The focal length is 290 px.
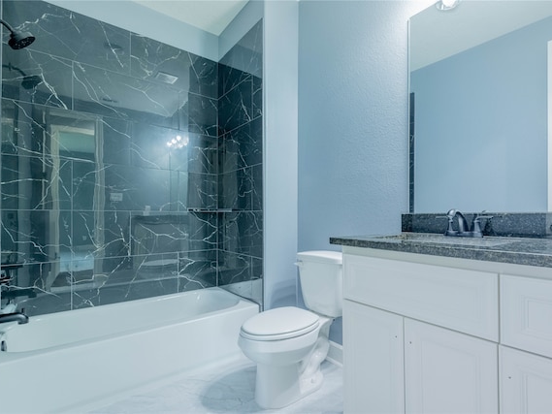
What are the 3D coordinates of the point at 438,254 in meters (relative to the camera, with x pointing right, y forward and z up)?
(0.50, 0.88, -0.15)

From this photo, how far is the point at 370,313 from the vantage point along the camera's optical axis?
1.09 metres

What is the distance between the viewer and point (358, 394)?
115 cm

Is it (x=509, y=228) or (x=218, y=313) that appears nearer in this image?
(x=509, y=228)

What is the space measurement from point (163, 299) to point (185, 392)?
90 centimetres

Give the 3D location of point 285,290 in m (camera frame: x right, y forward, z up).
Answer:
(0.08, 2.29, -0.67)

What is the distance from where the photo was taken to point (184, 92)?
2.60m

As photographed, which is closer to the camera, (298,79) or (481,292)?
(481,292)

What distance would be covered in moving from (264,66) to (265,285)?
1.69 m

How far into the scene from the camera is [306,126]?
7.46ft

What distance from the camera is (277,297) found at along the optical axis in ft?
7.39

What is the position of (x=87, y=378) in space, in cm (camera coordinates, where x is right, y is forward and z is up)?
(-100, 154, -91)

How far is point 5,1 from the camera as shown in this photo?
1911mm

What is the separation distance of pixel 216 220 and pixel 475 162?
214 cm

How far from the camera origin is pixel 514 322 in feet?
2.41

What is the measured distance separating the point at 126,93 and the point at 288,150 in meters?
1.38

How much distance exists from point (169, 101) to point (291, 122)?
1.10 metres

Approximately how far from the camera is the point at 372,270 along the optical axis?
1.09m

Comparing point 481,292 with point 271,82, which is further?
point 271,82

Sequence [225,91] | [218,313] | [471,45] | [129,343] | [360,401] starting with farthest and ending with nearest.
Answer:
[225,91] > [218,313] > [129,343] > [471,45] > [360,401]

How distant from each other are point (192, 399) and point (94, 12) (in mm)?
2784

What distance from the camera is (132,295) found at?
2344 mm

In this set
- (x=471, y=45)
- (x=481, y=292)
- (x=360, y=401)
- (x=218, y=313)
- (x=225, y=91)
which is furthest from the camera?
(x=225, y=91)
